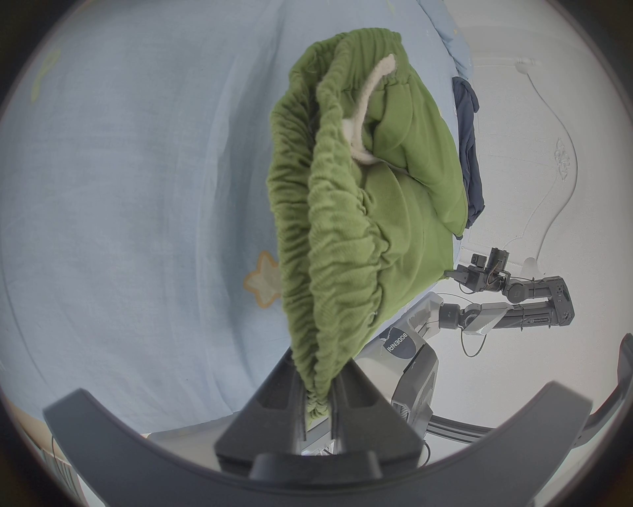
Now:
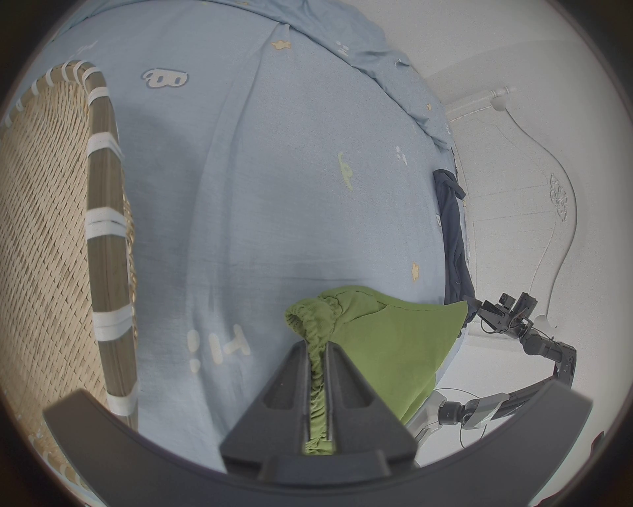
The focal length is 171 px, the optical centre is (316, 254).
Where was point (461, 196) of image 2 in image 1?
[475, 107]
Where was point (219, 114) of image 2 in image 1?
out of view
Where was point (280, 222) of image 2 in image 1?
out of view
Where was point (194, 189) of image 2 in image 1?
out of view
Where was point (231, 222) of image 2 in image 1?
out of view
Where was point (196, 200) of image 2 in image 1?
out of view
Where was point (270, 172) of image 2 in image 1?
out of view
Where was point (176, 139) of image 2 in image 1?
out of view
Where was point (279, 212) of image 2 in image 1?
out of view
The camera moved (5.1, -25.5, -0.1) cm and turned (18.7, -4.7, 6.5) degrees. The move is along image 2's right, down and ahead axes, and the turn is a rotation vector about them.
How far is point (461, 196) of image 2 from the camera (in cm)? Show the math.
Match in image 1: (475, 107)
Lens distortion: too large to triangulate
Depth: about 44.8 cm
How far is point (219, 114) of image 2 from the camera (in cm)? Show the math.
Match in image 1: out of view, so can't triangulate
Depth: about 11.6 cm
